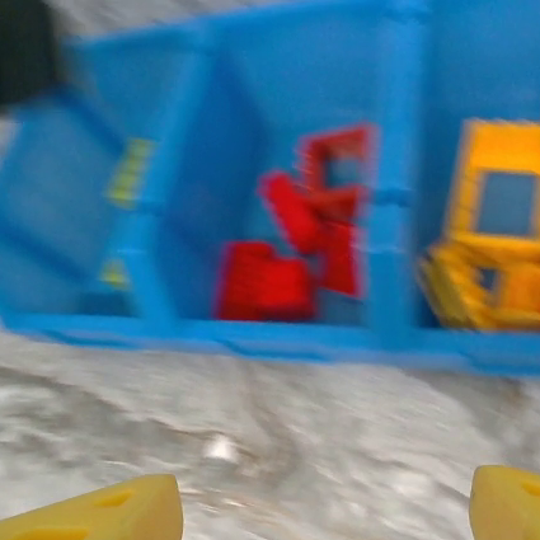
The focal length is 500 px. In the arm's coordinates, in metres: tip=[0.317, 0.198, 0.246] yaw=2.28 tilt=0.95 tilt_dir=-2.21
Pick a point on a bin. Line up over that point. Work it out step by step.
Bin: at (222, 92)
Where the gripper would land: (443, 537)
Gap right in the image ≈ -0.113 m
Gap up in the image ≈ 0.304 m
Image right, in the arm's axes = (cos(yaw), sin(yaw)) = (cos(2.28), sin(2.28)) = (-0.651, 0.759)
Image up, in the arm's axes = (-sin(yaw), cos(yaw)) = (-0.759, -0.651)
Move = gap right × image right + gap up × image up = -0.113 × (-0.651, 0.759) + 0.304 × (-0.759, -0.651) = (-0.157, -0.284) m
Target = tip + move = (0.317, 0.198) + (-0.157, -0.284) = (0.160, -0.086) m
Length of the move = √((-0.157)² + (-0.284)²) = 0.325 m
Already lined up (within 0.02 m)? 0.325 ≥ 0.02, so no
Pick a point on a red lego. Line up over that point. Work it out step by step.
Red lego: at (301, 228)
Where the gripper would land: (443, 537)
Gap right in the image ≈ -0.070 m
Gap up in the image ≈ 0.205 m
Image right, in the arm's axes = (cos(yaw), sin(yaw)) = (cos(2.28), sin(2.28)) = (-0.651, 0.759)
Image up, in the arm's axes = (-sin(yaw), cos(yaw)) = (-0.759, -0.651)
Move = gap right × image right + gap up × image up = -0.070 × (-0.651, 0.759) + 0.205 × (-0.759, -0.651) = (-0.110, -0.187) m
Target = tip + move = (0.317, 0.198) + (-0.110, -0.187) = (0.207, 0.011) m
Length of the move = √((-0.110)² + (-0.187)²) = 0.217 m
Already lined up (within 0.02 m)? 0.217 ≥ 0.02, so no
